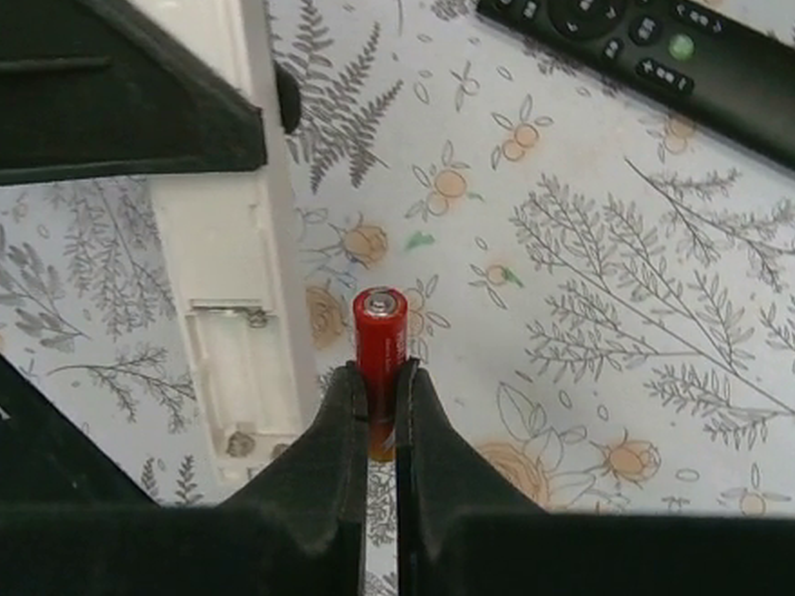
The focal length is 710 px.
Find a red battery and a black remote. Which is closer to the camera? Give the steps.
Red battery: pixel (379, 307), depth ≈ 13.2 cm
Black remote: pixel (748, 86), depth ≈ 26.1 cm
Depths: 13.2 < 26.1
Closer to the camera: red battery
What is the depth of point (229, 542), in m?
0.033
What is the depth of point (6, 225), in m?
0.349
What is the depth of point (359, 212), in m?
0.308
